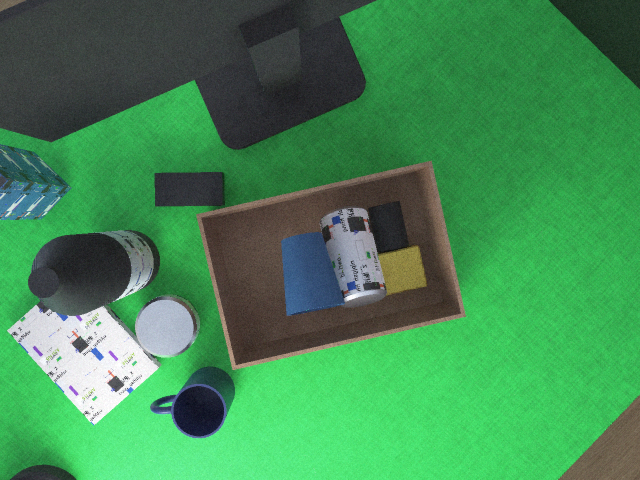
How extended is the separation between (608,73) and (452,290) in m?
0.393

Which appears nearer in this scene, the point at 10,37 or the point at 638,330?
the point at 10,37

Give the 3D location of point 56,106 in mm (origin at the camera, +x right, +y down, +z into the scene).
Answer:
(-268, -136, 697)

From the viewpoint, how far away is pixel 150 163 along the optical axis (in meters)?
0.968

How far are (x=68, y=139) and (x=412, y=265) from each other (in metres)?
0.513

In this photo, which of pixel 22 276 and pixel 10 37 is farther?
pixel 22 276

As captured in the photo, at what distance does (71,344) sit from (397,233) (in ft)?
1.567

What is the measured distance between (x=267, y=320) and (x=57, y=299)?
1.123ft

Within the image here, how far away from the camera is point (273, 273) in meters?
0.973

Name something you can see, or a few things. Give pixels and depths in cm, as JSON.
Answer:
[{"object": "mug", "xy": [200, 403], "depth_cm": 97.7}, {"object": "cup", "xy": [309, 275], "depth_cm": 83.2}]

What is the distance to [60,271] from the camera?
2.215 feet

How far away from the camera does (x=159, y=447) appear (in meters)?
0.983

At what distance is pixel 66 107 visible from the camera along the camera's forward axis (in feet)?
2.345

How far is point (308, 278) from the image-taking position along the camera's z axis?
831 millimetres

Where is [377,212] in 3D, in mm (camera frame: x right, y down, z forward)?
(78, -37, 931)

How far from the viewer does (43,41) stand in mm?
528

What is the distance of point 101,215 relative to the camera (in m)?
0.970

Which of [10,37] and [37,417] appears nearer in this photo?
[10,37]
